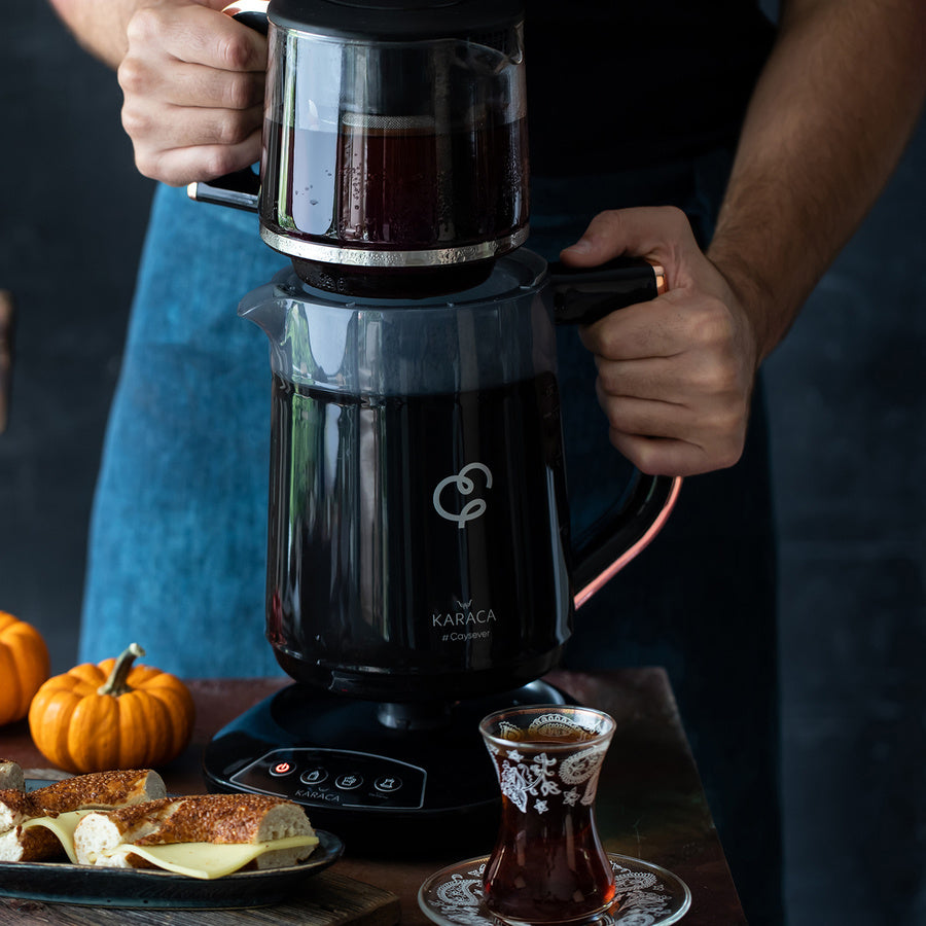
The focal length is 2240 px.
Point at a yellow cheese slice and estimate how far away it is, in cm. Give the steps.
Location: (208, 854)
Endpoints: (107, 856), (317, 844)
Span in pixels = sqrt((317 - 107)^2 + (856 - 844)^2) = 210 px
Physical span ≈ 9.2 cm
Distance = focal length * physical span / span in pixels = 2240 * 9.2 / 210 = 98.1 cm
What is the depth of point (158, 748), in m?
1.175
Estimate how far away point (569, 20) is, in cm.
134.7
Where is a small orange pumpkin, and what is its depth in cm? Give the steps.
Location: (111, 715)
Endpoints: (29, 723), (193, 709)
Span in pixels = sqrt((193 - 29)^2 + (723 - 709)^2) = 165 px
Physical span ≈ 8.7 cm
Distance = focal length * physical span / span in pixels = 2240 * 8.7 / 165 = 118.1 cm
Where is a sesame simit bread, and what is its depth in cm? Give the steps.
Location: (198, 835)
Endpoints: (74, 840), (313, 831)
Span in pixels = sqrt((313 - 74)^2 + (840 - 831)^2) = 239 px
Physical span ≈ 10.6 cm
Distance = focal length * physical span / span in pixels = 2240 * 10.6 / 239 = 99.3 cm
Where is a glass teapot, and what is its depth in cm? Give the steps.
Location: (430, 483)
Endpoints: (412, 699), (449, 297)
Span in pixels = sqrt((449 - 412)^2 + (699 - 297)^2) = 404 px
Physical span ≈ 19.0 cm
Distance = focal length * physical span / span in pixels = 2240 * 19.0 / 404 = 105.3 cm
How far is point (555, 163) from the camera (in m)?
1.368
